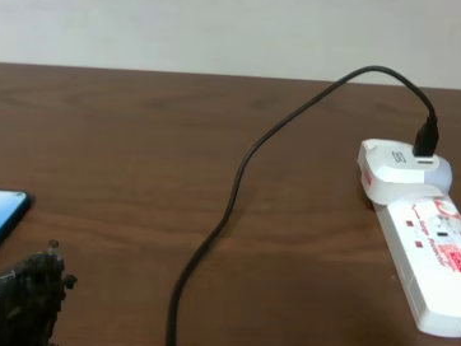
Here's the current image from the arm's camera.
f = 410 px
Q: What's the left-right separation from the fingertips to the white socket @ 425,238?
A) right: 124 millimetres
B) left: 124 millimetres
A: A
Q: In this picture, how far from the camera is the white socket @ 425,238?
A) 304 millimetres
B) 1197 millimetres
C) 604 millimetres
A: A
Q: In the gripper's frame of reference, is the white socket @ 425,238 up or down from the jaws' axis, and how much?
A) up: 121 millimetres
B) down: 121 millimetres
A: B
